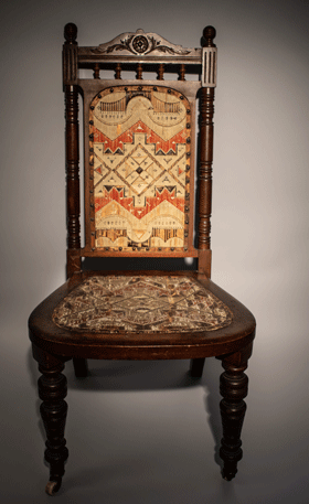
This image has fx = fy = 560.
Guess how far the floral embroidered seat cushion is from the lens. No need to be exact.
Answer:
117 cm
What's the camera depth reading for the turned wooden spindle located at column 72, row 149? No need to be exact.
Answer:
139 cm
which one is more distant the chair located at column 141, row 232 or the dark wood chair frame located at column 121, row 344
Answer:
the chair
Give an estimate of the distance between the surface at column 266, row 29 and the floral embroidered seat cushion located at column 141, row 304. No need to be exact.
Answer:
87 cm
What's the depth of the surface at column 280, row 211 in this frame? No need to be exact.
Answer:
163 cm
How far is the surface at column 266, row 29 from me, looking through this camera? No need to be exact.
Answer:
153 cm
